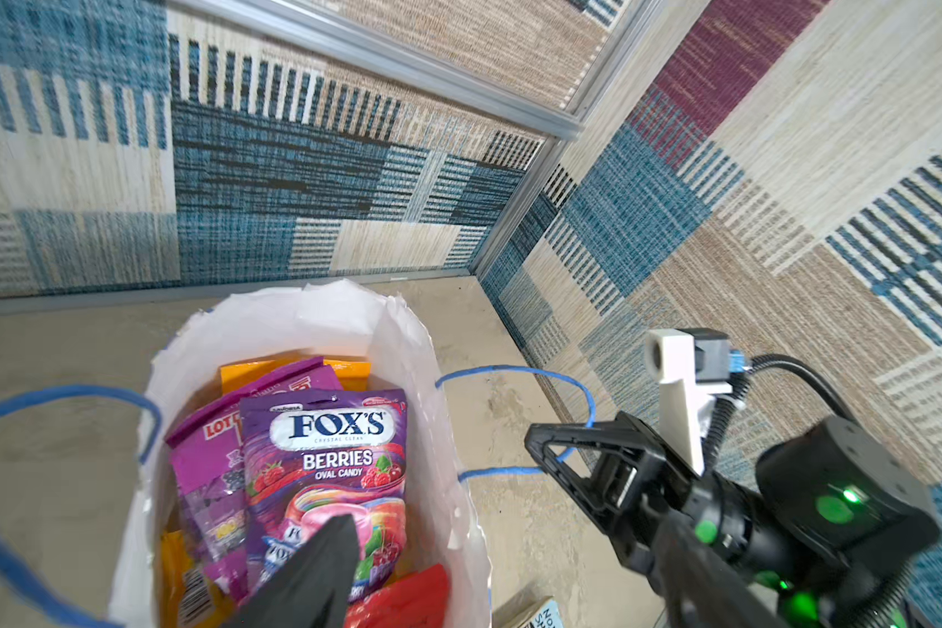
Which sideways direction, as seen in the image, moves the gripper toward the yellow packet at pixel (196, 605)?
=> Left
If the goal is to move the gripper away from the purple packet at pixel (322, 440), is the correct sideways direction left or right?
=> Right
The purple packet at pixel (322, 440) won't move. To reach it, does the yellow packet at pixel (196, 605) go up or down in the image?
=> Up
